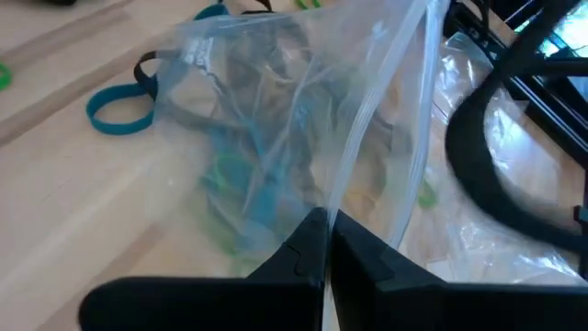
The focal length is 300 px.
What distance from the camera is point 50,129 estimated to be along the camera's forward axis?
0.210 meters

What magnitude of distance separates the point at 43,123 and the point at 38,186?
0.047 metres

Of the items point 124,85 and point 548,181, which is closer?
point 124,85

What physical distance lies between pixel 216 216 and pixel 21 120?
0.490 feet

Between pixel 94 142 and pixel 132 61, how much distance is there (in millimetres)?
80

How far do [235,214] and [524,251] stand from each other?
0.341 m

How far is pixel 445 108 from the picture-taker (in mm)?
383

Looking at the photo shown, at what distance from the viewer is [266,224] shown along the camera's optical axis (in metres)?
0.228

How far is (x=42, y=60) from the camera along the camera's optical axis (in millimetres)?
223

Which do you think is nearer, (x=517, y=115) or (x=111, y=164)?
(x=111, y=164)

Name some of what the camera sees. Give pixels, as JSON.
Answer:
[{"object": "clear bag", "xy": [303, 119]}]

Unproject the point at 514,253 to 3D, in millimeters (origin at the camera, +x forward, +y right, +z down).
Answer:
(339, 251, 98)

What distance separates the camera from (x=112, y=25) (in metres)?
0.254

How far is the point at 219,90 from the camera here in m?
0.264

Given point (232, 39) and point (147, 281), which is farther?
point (232, 39)

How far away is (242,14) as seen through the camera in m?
0.310

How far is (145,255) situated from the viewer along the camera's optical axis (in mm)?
205

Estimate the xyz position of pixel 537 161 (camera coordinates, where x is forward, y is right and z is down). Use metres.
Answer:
(0.425, 0.348, -0.009)
